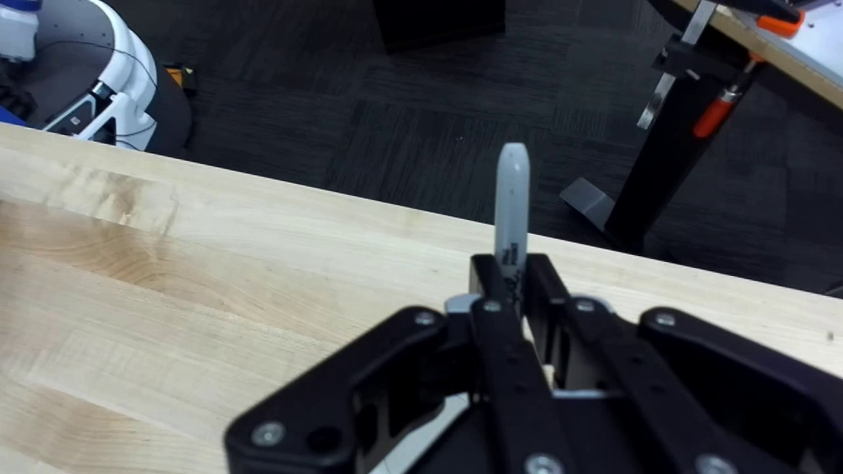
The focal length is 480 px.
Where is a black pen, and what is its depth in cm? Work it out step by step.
Location: (513, 210)
Edge pixels: (495, 228), (527, 229)
Size in the image = sqrt((527 - 495)^2 + (229 - 228)^2) = 32 px
Physical size: about 1.0 cm
Depth = focal length * physical size / size in the image = 480 * 1.0 / 32 = 15.0 cm
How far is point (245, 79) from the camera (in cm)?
158.2
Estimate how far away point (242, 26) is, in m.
1.680
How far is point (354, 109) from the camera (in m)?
1.474
